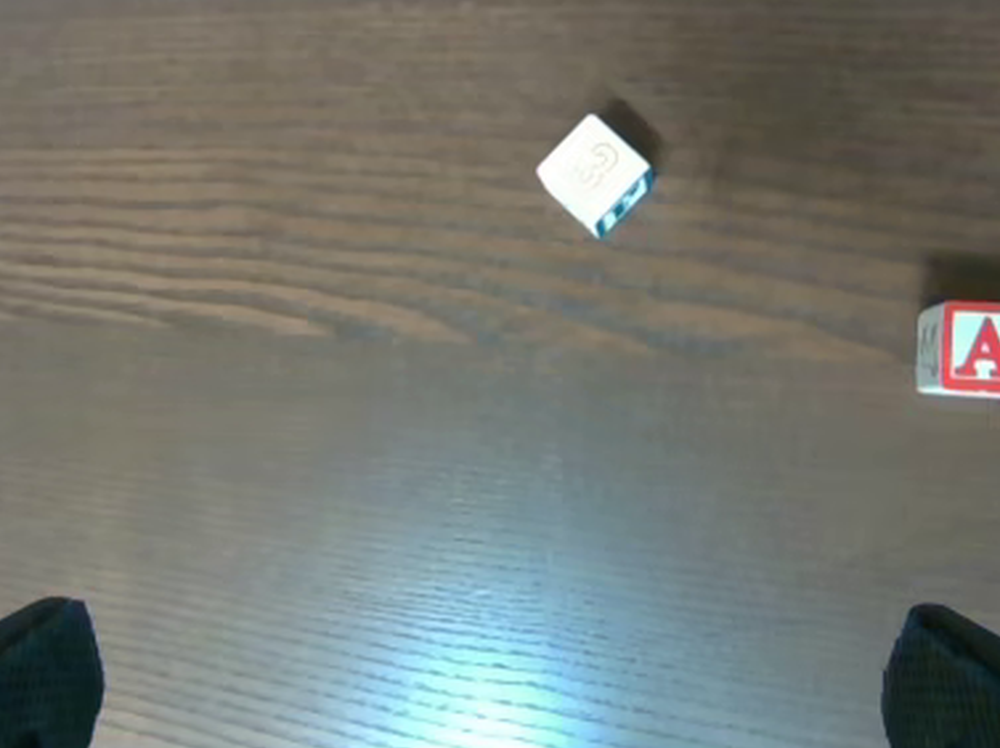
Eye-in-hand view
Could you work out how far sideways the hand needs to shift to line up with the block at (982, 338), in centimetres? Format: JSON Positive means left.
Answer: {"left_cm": -16.4}
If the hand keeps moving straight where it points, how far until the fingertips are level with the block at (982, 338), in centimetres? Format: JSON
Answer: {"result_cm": 18.3}
